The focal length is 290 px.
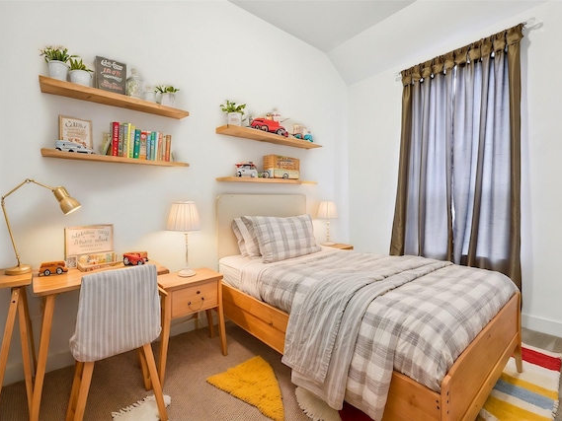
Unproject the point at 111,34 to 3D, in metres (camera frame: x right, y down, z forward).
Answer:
(-1.26, -1.32, 2.21)

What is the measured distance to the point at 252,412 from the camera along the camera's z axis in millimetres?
1595

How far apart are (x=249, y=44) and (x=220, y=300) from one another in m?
2.55

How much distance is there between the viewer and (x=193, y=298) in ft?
6.84

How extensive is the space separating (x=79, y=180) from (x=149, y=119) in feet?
2.30

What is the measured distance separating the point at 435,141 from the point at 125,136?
2.99 metres

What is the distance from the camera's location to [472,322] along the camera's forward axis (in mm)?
1374

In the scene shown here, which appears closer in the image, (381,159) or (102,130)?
(102,130)

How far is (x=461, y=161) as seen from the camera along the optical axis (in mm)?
2897

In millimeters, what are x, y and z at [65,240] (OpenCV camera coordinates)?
(-1447, 200, 2008)

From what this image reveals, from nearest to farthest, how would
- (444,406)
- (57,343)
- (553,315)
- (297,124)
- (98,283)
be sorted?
(444,406)
(98,283)
(57,343)
(553,315)
(297,124)

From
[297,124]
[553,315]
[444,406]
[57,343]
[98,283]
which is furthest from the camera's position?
[297,124]

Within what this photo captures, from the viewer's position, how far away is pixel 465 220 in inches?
113

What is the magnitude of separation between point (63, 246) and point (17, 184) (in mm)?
472

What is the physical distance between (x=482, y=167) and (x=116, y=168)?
10.5 ft

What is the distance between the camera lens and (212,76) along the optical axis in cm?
275

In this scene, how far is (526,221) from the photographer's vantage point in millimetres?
2559

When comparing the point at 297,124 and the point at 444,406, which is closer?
the point at 444,406

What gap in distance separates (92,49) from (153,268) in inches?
67.9

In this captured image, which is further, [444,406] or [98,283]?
[98,283]

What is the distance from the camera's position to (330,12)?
9.98ft

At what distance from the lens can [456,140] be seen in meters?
2.93

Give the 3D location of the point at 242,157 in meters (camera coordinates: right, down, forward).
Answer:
(-0.39, -0.55, 2.99)
